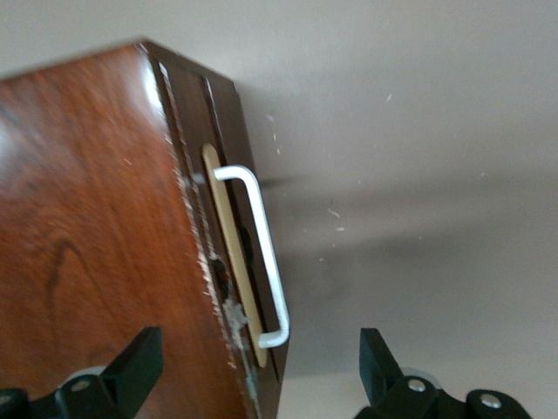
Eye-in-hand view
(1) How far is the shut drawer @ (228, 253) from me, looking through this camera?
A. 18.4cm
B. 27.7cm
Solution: B. 27.7cm
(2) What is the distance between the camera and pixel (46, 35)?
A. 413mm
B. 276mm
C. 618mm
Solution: A. 413mm
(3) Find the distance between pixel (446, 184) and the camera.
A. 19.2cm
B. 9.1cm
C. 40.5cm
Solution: C. 40.5cm
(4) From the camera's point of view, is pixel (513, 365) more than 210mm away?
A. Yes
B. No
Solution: A. Yes
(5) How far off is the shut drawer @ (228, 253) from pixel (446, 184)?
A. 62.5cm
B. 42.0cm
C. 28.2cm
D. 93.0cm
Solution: C. 28.2cm
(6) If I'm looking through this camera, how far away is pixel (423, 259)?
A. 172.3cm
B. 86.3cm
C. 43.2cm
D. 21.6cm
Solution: C. 43.2cm
